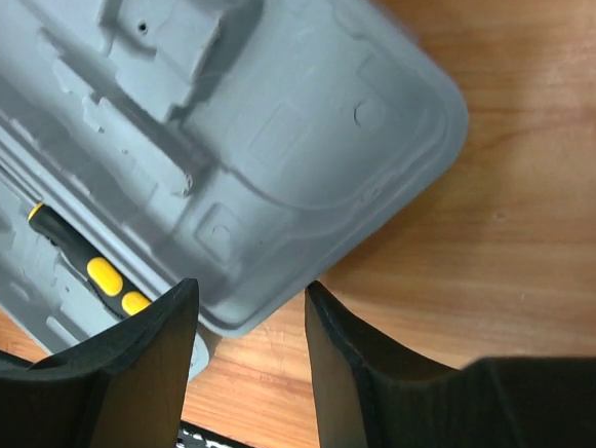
**Question:** you're the gripper. is the grey tool case at [224, 140] less than 4cm from your fingertips? Yes or no?
**Answer:** No.

**Question:** What is the fingertip distance to the black-and-yellow handle at [119, 294]? Roughly is fine.
**Answer:** My estimate: 6cm.

